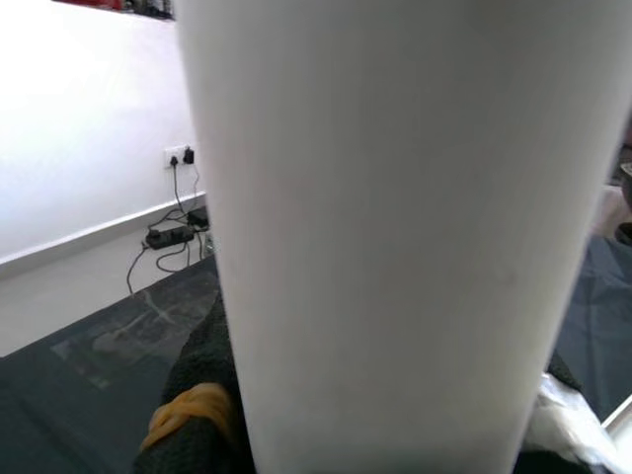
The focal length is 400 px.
- Compute the depth of point <521, 309> in camera coordinates.
- Approx. 5.0 cm.
- I want to know how far point <165, 332> is from point <94, 413>.
- Approx. 8.8 cm.
- need distance point <429, 124> to point <521, 309>
- Approx. 2.7 cm.
- Is point <94, 413> nearer the camera than point <165, 332> is?
- Yes.
- Point <616, 146> is how far from the camera?
- Approx. 4.8 cm.
- Checking: how far is point <437, 392> from my camera right now?
- Approx. 5.4 cm.
